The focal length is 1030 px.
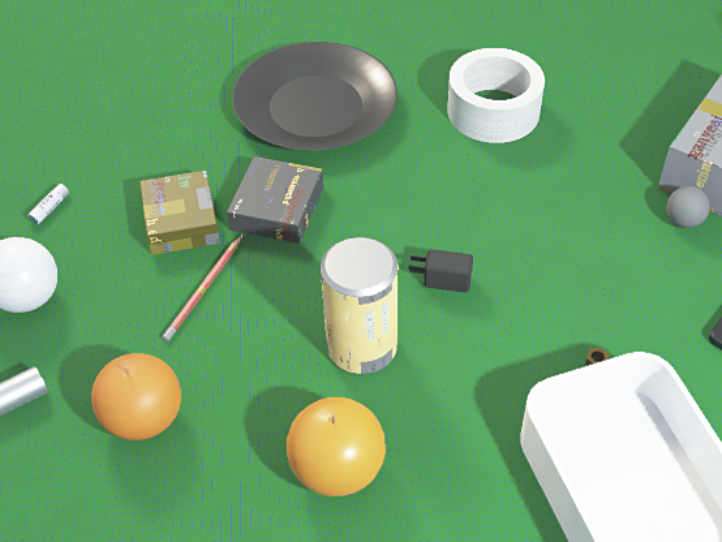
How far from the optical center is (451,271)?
984 mm

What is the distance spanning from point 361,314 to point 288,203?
0.219 meters

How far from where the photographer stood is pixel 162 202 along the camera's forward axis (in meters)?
1.053

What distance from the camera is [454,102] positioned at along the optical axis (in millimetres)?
1141

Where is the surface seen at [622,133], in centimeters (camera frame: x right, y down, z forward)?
(29.4, -15.5, 115.1)

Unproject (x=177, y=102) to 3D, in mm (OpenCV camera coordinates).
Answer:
(-210, -194, 1199)

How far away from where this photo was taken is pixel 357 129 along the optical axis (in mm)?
1147

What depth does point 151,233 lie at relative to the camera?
1.026 m

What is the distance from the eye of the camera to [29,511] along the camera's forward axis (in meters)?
0.865

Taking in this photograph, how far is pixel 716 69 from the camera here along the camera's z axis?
122.0 cm

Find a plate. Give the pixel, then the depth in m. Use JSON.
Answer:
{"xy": [314, 95], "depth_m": 1.196}

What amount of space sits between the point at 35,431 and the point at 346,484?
0.292 meters

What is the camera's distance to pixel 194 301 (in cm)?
100.0

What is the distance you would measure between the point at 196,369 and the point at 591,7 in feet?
2.317
